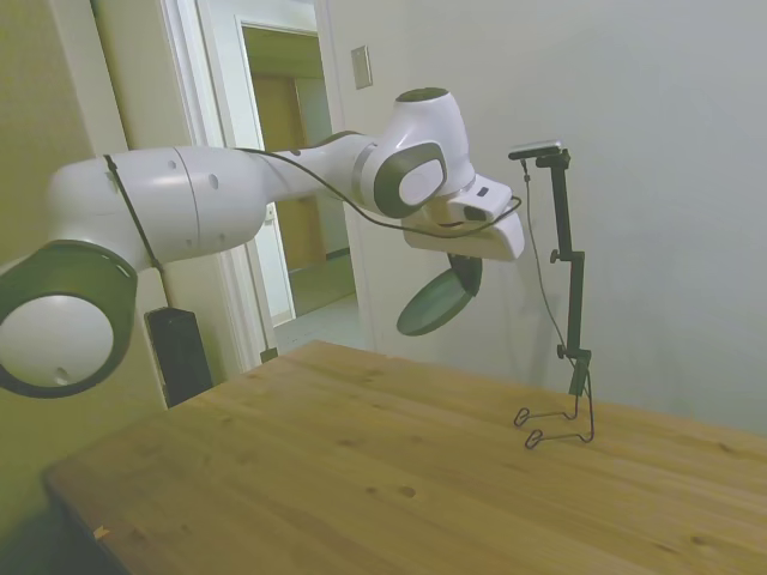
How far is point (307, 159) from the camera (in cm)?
62.0
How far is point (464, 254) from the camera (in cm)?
74.1
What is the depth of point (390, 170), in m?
0.560
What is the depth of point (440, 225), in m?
0.700
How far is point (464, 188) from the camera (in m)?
0.644
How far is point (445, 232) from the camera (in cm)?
72.4
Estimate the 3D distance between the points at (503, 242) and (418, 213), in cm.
14.2
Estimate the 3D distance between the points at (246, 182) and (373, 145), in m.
0.191
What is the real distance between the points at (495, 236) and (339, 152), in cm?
24.4
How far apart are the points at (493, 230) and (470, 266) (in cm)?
10.3
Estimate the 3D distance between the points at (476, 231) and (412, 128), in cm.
18.6
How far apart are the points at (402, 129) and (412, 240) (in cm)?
23.5
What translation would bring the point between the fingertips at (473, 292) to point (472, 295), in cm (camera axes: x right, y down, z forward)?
-0.4, 0.4, -1.1
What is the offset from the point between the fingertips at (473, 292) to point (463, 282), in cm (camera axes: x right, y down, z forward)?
-2.2, -1.8, -2.0
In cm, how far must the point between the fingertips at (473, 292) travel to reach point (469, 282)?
3.7
